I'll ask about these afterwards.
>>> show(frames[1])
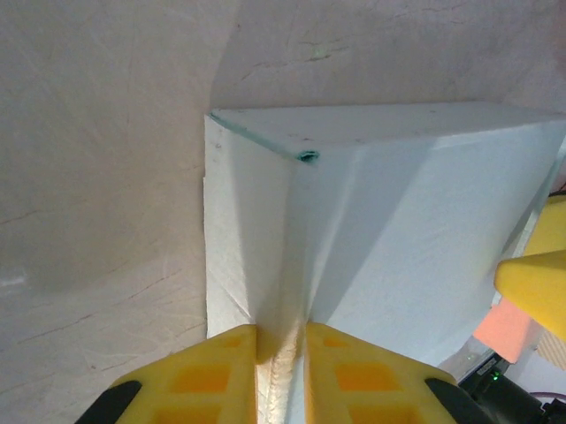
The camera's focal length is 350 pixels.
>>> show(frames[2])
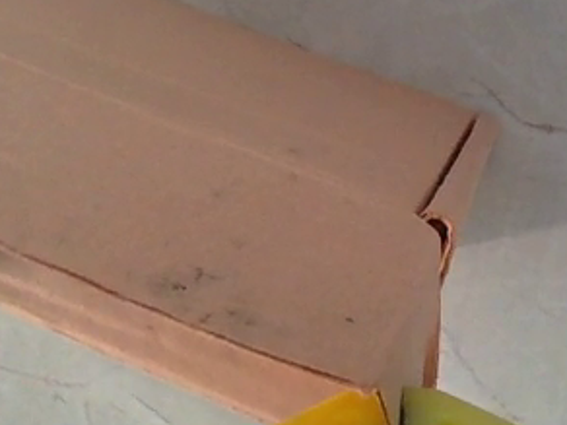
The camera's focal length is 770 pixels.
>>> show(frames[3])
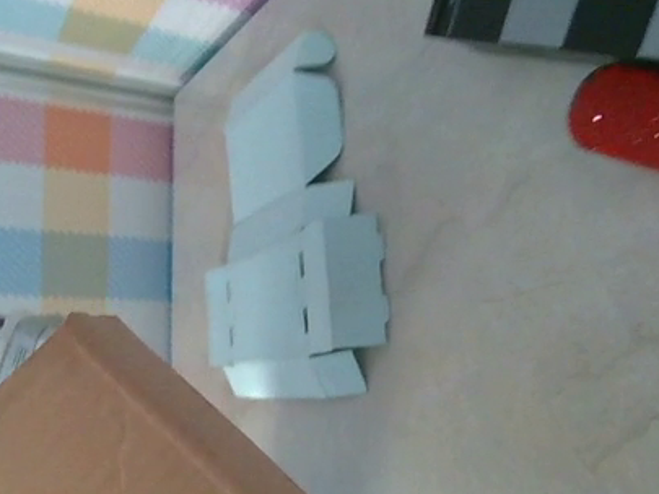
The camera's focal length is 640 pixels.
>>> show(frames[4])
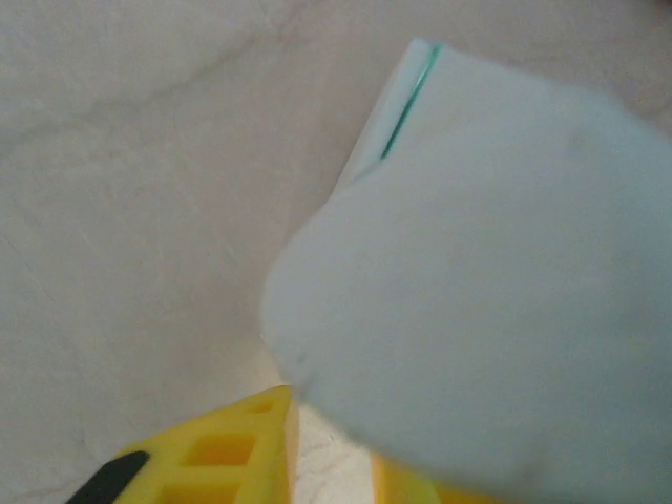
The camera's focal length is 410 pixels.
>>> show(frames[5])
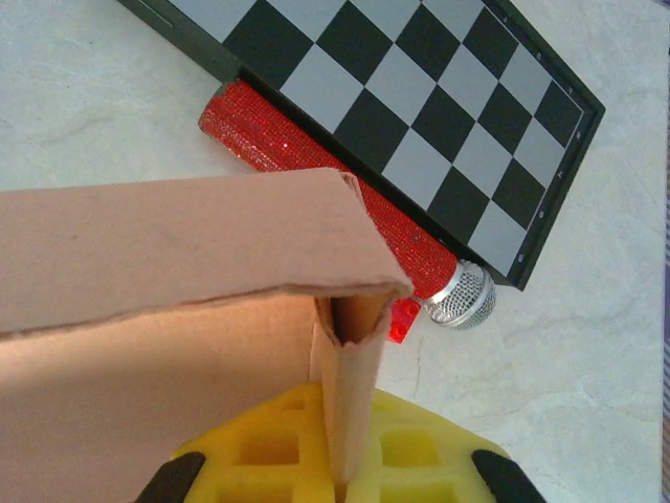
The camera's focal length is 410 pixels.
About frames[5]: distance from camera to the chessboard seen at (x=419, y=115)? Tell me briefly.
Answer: Somewhere near 27.4 cm.
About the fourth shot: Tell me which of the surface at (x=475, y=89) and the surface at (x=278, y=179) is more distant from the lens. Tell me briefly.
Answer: My answer is the surface at (x=475, y=89).
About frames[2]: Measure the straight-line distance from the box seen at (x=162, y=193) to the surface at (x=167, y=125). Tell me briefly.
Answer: Estimated: 1.8 cm.
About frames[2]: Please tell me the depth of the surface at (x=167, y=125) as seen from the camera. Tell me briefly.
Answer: Estimated at 11.6 cm.
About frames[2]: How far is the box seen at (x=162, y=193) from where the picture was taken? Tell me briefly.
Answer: It's roughly 10.1 cm from the lens.
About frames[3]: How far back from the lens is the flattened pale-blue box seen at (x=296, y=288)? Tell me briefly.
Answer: It's roughly 51.8 cm from the lens.
